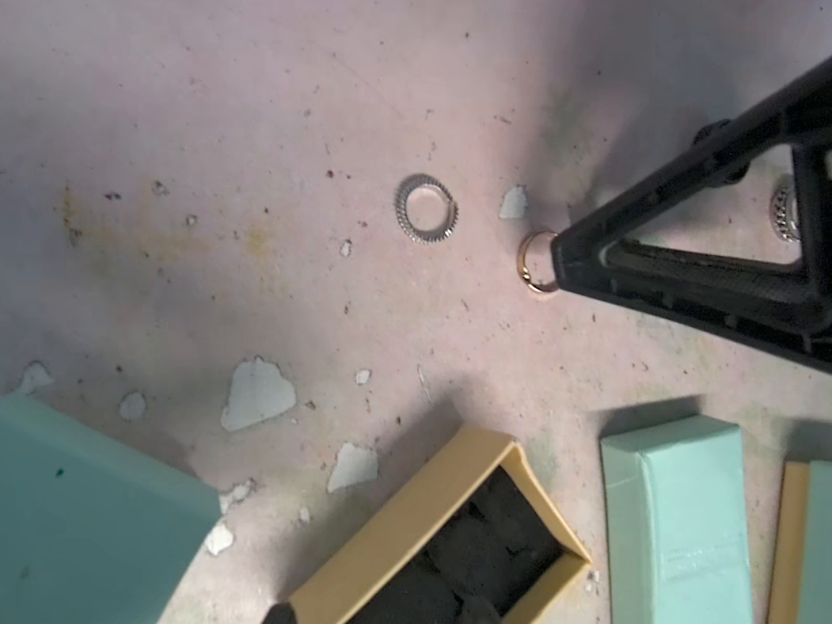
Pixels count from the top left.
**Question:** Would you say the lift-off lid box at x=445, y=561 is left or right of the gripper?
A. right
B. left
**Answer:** A. right

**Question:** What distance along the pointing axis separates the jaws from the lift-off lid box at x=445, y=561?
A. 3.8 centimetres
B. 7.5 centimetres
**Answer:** A. 3.8 centimetres

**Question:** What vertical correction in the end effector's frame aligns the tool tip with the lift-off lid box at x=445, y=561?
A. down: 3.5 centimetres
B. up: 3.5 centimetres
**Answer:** A. down: 3.5 centimetres

